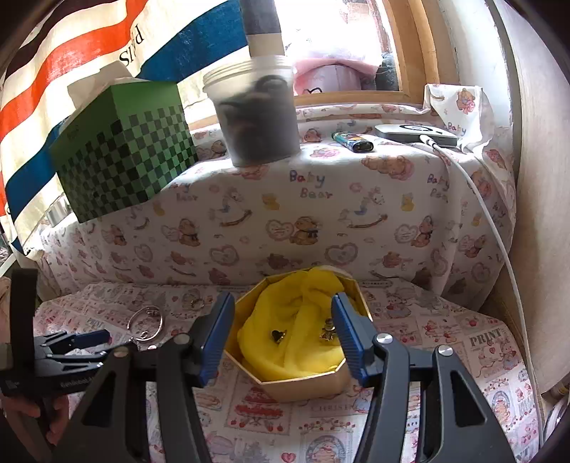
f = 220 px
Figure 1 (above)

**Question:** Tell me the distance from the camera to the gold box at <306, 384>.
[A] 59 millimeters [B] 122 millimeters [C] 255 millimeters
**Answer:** B

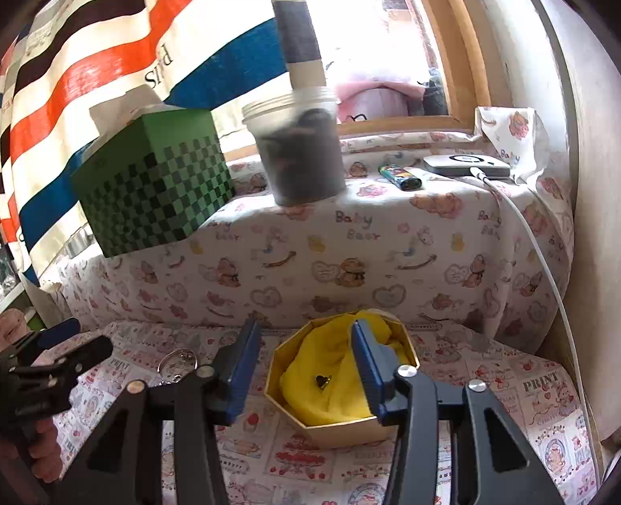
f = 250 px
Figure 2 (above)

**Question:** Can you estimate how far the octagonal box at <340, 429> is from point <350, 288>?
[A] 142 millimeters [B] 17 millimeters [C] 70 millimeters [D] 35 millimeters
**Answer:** A

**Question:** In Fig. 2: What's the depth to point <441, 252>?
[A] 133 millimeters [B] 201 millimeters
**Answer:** B

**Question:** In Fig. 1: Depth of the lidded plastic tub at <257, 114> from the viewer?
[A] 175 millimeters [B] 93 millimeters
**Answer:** A

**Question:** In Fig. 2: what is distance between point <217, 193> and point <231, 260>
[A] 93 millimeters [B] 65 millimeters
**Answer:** A

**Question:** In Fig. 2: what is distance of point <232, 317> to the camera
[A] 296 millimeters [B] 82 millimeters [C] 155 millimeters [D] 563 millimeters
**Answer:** A

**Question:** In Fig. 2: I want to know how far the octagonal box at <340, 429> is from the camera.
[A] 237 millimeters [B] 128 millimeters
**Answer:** B

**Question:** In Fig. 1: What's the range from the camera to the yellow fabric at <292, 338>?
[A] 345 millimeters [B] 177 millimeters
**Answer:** B

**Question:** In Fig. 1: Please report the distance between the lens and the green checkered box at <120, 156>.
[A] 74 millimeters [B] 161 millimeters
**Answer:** B

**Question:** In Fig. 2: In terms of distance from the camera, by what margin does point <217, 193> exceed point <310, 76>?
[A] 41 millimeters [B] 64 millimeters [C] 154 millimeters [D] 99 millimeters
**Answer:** D

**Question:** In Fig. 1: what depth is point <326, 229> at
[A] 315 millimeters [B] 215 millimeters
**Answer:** B

